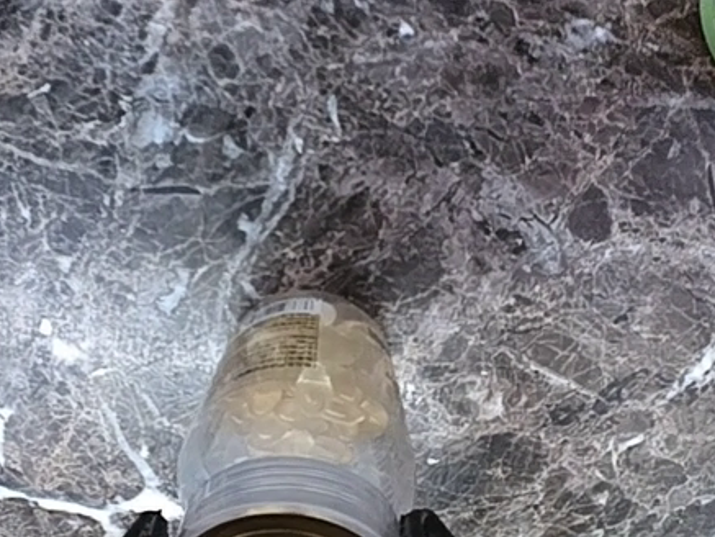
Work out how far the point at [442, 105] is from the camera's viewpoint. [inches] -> Depth: 6.0 in.
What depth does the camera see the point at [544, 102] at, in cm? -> The camera is 15.4 cm from the point at [544, 102].
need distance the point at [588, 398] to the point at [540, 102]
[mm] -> That's roughly 99 mm.
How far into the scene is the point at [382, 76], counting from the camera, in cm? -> 15.0 cm, roughly.
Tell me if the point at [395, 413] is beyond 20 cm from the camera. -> No.
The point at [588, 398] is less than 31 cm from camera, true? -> Yes.
